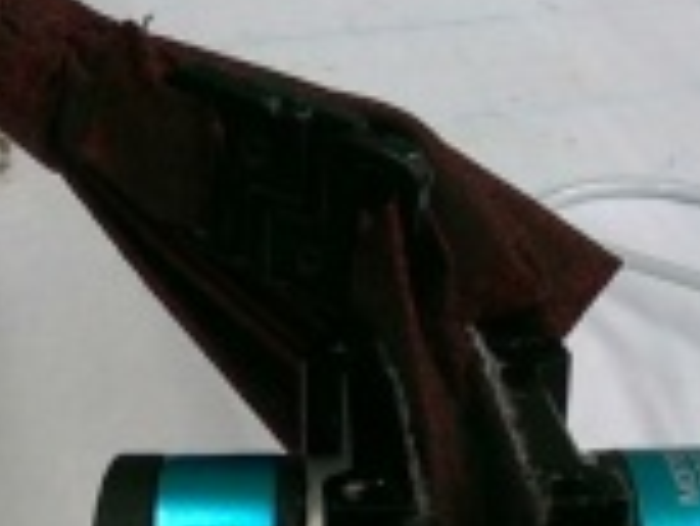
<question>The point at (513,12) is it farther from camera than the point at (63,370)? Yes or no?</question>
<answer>yes</answer>
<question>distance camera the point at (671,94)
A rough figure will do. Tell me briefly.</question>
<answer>I'd estimate 42 cm.</answer>
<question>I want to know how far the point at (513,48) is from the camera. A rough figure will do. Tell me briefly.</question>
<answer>Its depth is about 42 cm.</answer>
